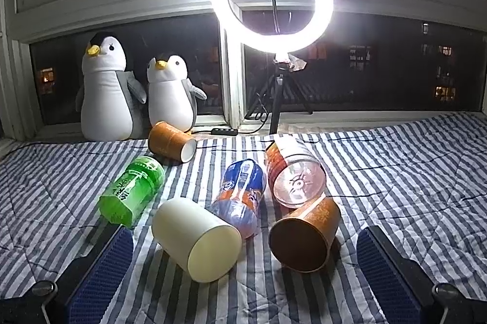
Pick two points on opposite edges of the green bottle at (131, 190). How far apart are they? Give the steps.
Physical span ≈ 6.4 cm
Opposite edges: (115, 179), (150, 203)
Span in the image = √((150 − 115)² + (203 − 179)²) = 42 px
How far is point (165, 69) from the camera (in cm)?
68.6
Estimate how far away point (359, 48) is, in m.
0.768
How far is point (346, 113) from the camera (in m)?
0.821
